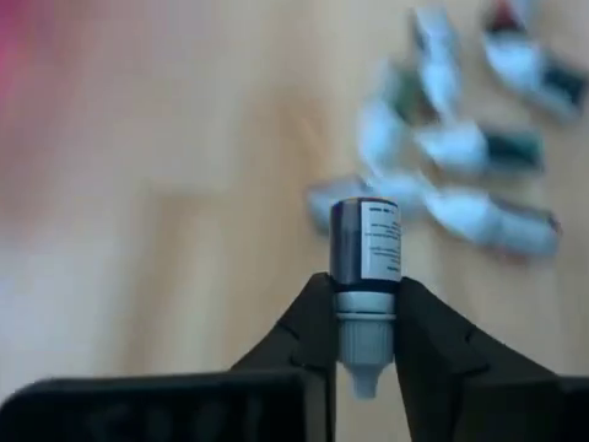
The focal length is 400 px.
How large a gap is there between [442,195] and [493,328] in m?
0.05

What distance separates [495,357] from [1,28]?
0.28 meters

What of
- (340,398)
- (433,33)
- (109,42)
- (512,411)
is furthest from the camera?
(109,42)

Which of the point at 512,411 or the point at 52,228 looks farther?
the point at 52,228

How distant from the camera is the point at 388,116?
160 millimetres

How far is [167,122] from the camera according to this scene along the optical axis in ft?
0.64

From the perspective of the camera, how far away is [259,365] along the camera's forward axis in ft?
0.20

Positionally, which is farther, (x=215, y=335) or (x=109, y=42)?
(x=109, y=42)

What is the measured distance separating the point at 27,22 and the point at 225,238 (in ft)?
0.56

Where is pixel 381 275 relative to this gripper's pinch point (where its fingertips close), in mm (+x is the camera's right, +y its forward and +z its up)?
(-1, -19, 8)

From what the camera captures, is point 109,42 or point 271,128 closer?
point 271,128

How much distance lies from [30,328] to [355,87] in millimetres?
173

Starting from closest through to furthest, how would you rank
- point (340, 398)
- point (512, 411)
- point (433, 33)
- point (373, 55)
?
point (512, 411) < point (340, 398) < point (433, 33) < point (373, 55)

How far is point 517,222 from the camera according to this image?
5.36 inches

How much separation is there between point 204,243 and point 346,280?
0.10 metres

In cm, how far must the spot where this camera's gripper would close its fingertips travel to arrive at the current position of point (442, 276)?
5.7

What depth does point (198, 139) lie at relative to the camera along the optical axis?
189 millimetres

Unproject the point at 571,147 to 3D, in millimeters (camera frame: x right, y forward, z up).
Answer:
(118, 159, 31)

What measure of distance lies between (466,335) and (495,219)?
0.08 m

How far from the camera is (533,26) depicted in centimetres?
18.0

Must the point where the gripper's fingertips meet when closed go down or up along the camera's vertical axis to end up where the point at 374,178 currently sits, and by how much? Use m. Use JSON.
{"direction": "up", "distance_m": 0.038}

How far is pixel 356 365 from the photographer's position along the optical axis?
86 millimetres

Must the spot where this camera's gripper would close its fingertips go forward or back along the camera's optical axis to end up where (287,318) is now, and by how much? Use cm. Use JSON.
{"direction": "back", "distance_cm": 3.0}

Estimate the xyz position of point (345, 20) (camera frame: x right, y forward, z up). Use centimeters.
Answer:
(2.6, 19.8, 10.1)

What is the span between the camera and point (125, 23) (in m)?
0.22

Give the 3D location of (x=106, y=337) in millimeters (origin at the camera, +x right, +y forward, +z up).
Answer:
(-75, 166, -47)

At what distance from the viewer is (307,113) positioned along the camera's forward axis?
0.604ft
